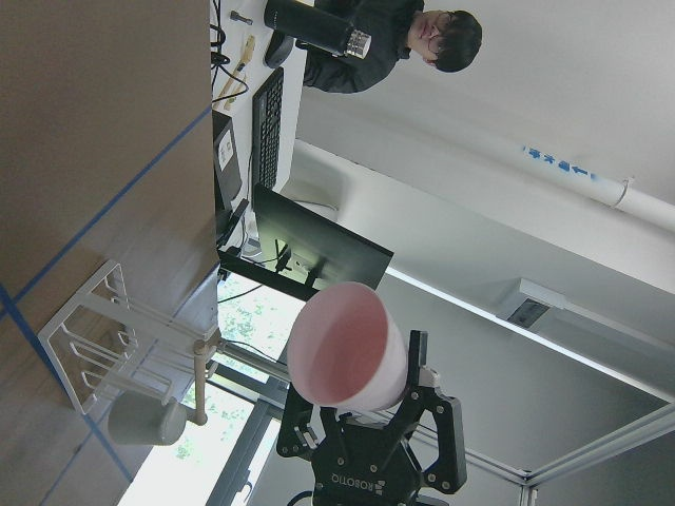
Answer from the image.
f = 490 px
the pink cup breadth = 93 mm
